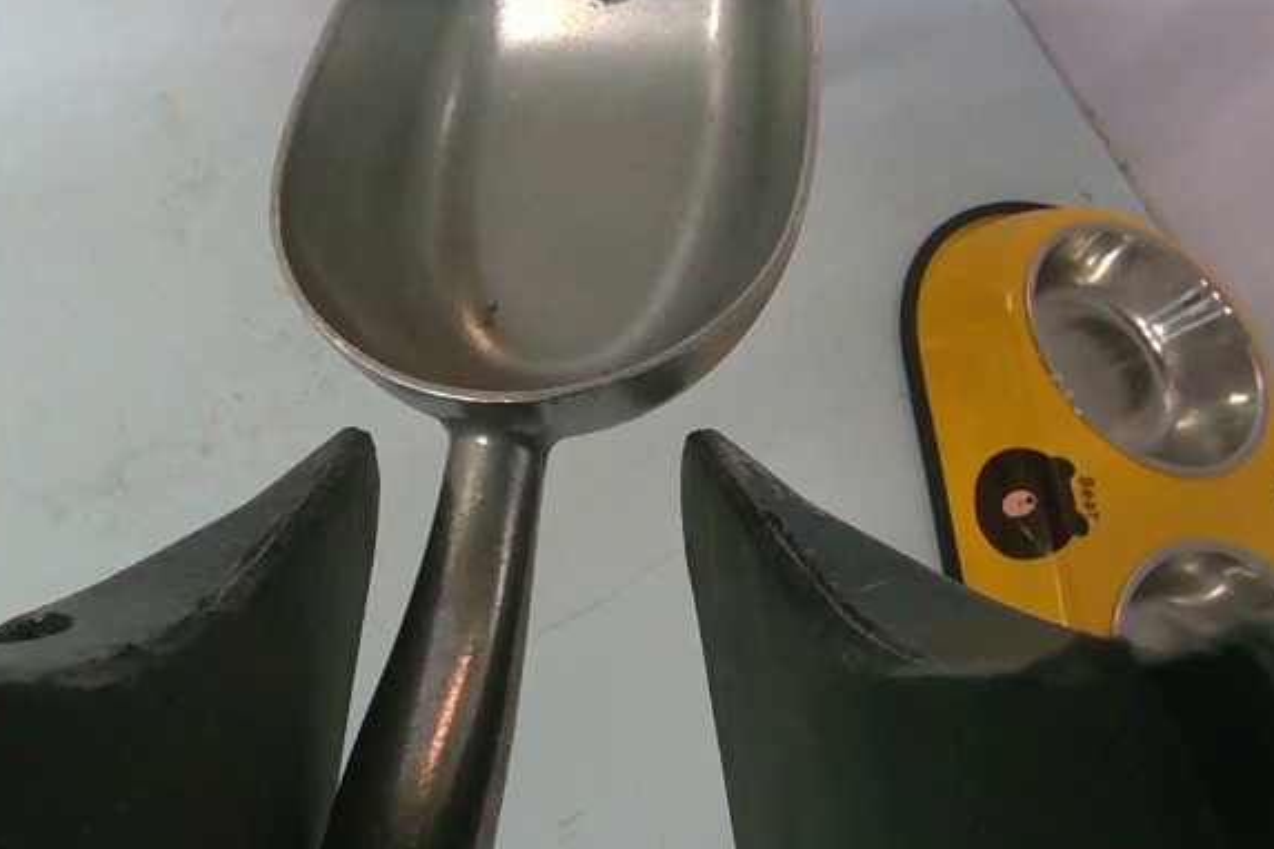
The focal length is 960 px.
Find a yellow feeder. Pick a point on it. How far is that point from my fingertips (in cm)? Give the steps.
Where the fingertips would meet: at (525, 452), depth: about 14.9 cm
Yellow feeder: at (1128, 518), depth: about 42.8 cm
Ahead = object depth - fingertip depth = 42.8 - 14.9 = 27.9 cm
Right of the fingertips: about 27.0 cm
Down from the fingertips: about 6.4 cm
Distance = sqrt(ahead^2 + right^2 + down^2) = sqrt(27.9^2 + 27.0^2 + 6.4^2) = 39.3 cm
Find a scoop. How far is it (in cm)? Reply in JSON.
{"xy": [545, 170], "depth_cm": 17.3}
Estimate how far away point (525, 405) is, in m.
0.13
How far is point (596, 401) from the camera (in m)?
0.13
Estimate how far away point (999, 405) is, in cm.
45.2
